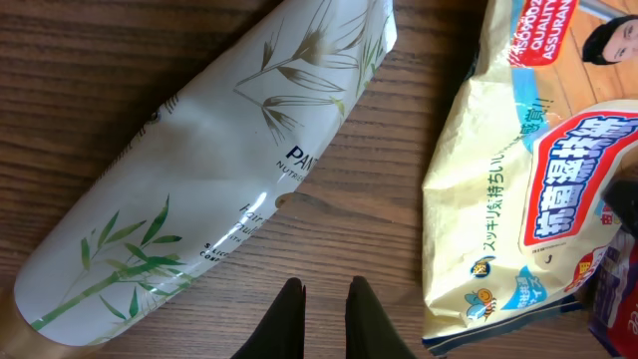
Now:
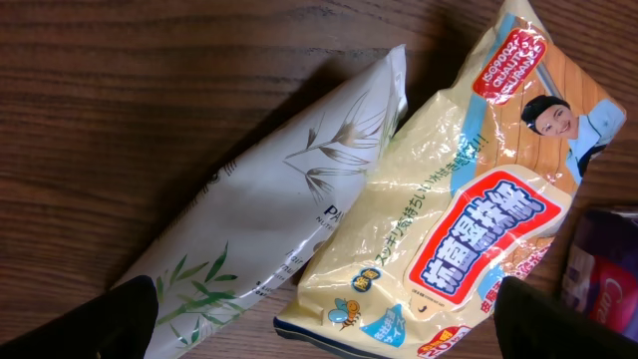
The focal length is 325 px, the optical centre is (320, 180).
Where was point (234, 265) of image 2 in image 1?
[177, 224]
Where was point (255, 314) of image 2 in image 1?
[220, 283]
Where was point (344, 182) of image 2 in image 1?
[311, 116]
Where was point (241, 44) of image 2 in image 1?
out of view
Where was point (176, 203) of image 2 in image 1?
[114, 153]
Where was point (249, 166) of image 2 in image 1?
[192, 98]
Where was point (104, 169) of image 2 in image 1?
[13, 107]
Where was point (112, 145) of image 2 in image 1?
[19, 75]
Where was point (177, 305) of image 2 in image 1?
[108, 273]
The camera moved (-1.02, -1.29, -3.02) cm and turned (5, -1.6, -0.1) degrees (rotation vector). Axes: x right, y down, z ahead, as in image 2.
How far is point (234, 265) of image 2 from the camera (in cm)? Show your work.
Match in image 1: (177, 224)
Lens distortion: small
Without the rotation = (177, 224) rotated by (-5, 1.6, 0.1) degrees = (185, 252)
Parallax in x = 185 - 234 = -49 px
Pixels from centre = 185 - 320 = -135 px
Depth = (focal length * move right - pixels from centre * move ahead) / parallax = (325 * (-1.02) - (-135) * (-3.02)) / (-49) = (-331.5 - 407.7) / (-49) = -739.2 / (-49) = 15.1 cm
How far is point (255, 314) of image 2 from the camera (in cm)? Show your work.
Match in image 1: (220, 283)
Lens distortion: small
Without the rotation = (220, 283) rotated by (-5, 1.6, 0.1) degrees = (227, 314)
Parallax in x = 227 - 255 = -28 px
Pixels from centre = 227 - 320 = -93 px
Depth = (focal length * move right - pixels from centre * move ahead) / parallax = (325 * (-1.02) - (-93) * (-3.02)) / (-28) = (-331.5 - 280.86) / (-28) = -612.36 / (-28) = 21.9 cm
